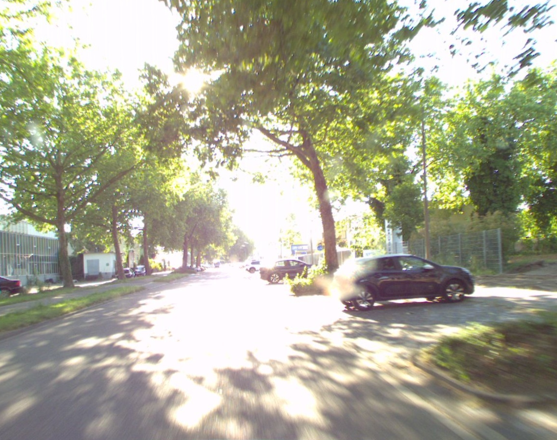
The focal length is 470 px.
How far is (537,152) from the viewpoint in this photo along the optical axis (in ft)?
161

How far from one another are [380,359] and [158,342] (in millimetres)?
3999

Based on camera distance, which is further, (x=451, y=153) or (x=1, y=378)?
(x=451, y=153)

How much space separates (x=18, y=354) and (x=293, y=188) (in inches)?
762

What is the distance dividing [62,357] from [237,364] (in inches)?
115

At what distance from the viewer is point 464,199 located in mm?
55674

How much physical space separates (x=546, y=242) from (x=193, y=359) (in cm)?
5394

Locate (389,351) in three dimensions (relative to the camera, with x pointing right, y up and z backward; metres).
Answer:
(1.69, -2.05, -7.55)

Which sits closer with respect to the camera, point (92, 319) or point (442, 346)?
point (442, 346)

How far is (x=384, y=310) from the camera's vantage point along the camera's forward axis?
505 inches

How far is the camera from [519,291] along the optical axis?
14.9 metres

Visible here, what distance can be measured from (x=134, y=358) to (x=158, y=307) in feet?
29.5

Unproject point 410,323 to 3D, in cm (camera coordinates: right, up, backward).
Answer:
(269, -216, -1015)

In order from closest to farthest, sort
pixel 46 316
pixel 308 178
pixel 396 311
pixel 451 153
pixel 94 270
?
pixel 396 311, pixel 46 316, pixel 308 178, pixel 451 153, pixel 94 270

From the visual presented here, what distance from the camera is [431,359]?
6412mm

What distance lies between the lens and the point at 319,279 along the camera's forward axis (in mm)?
20309

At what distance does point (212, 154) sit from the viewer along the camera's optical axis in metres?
14.6

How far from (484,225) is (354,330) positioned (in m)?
19.5

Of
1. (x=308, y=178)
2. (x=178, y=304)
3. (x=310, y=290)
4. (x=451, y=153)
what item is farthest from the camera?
(x=451, y=153)

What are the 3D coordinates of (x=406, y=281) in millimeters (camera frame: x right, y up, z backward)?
(3449, -1718, -13550)

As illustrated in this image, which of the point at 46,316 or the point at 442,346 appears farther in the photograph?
the point at 46,316

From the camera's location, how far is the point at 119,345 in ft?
27.1

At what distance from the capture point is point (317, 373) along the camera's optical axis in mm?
6241
